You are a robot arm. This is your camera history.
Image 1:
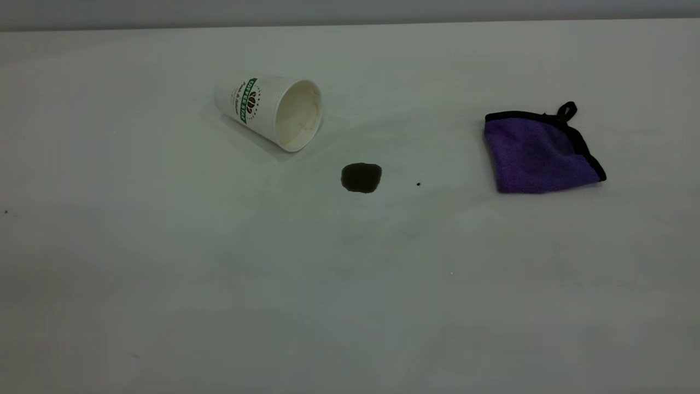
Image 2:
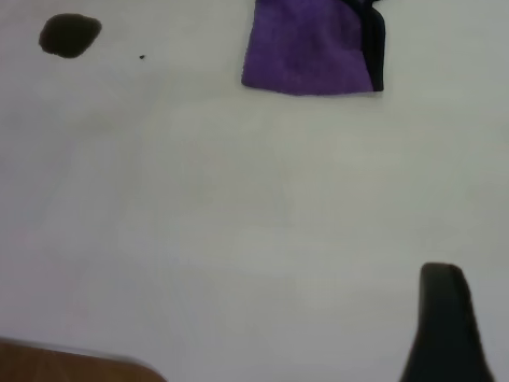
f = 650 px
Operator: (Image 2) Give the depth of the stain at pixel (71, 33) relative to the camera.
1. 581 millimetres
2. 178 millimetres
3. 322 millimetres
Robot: 1. 581 millimetres
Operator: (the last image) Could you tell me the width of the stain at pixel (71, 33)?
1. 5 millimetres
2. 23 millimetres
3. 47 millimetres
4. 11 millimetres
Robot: 3. 47 millimetres
